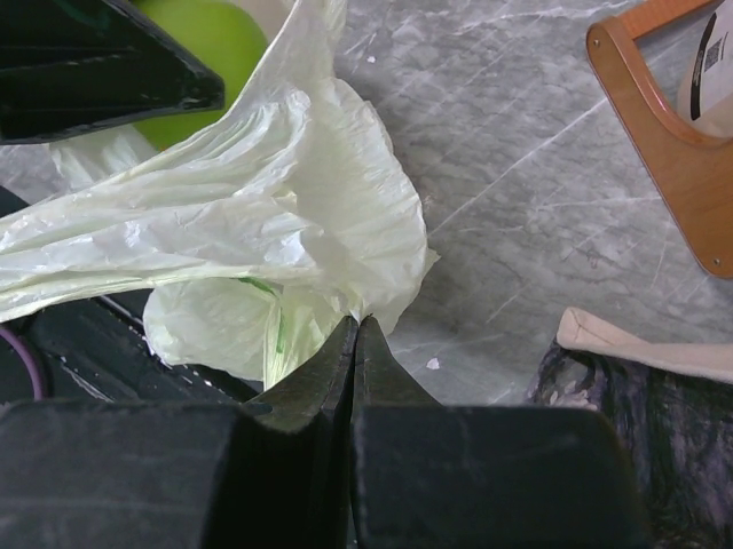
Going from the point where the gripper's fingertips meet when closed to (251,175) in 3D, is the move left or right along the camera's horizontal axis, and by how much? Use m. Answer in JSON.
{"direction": "left", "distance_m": 0.037}

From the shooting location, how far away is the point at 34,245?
130mm

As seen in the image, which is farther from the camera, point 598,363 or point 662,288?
point 662,288

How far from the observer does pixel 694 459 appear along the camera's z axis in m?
0.19

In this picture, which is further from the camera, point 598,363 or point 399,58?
point 399,58

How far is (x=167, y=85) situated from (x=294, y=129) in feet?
0.18

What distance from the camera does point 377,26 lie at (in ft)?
1.18

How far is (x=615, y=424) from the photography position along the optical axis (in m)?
0.27

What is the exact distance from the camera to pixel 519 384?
0.33 m

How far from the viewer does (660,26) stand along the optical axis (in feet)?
0.98

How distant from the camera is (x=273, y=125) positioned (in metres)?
0.16

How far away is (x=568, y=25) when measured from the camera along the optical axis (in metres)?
0.33

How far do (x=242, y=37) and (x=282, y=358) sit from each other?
0.14 m

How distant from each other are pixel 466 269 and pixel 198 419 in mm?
314

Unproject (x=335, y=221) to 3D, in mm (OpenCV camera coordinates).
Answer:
(-14, -18, 163)

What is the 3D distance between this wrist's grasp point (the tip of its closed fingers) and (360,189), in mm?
54

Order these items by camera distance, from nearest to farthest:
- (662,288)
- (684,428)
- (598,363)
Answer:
(684,428) < (598,363) < (662,288)

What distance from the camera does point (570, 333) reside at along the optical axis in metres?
0.31

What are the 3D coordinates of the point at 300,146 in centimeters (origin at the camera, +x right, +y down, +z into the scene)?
(-2.6, -4.4, 16.0)

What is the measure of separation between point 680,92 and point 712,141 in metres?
0.06

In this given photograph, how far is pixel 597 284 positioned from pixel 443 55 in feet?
0.68

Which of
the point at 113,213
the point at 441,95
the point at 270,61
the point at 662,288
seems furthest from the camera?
the point at 441,95

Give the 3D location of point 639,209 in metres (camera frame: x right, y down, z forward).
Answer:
(0.188, -0.044, 0.317)

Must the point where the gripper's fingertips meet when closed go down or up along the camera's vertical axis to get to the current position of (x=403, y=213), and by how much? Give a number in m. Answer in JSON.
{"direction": "up", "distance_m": 0.041}

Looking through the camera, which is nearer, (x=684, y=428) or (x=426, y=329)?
(x=684, y=428)

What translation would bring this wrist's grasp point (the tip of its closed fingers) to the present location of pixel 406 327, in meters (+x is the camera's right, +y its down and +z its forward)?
(0.029, 0.023, 0.192)
